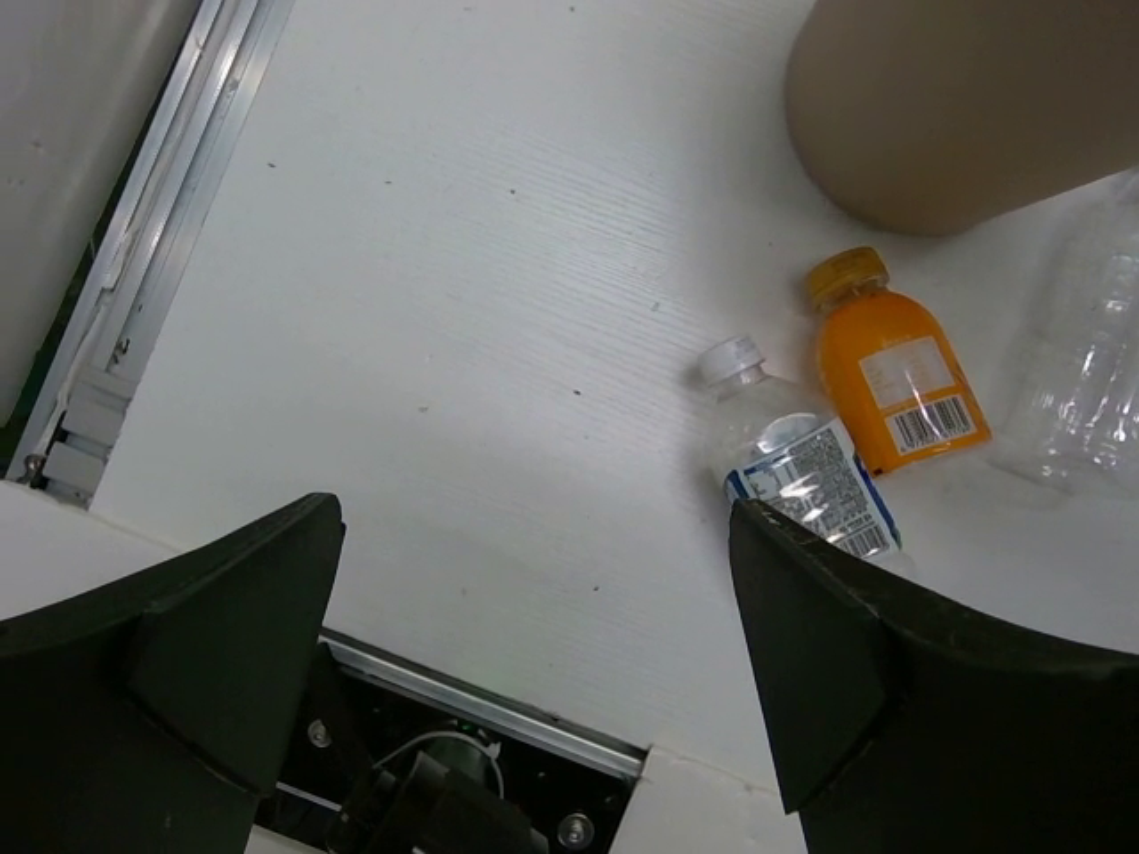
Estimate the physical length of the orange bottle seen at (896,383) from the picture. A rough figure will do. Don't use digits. eleven centimetres
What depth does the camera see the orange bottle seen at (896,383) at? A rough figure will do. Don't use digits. thirty-three centimetres
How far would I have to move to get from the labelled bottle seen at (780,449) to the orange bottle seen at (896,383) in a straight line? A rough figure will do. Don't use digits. six centimetres
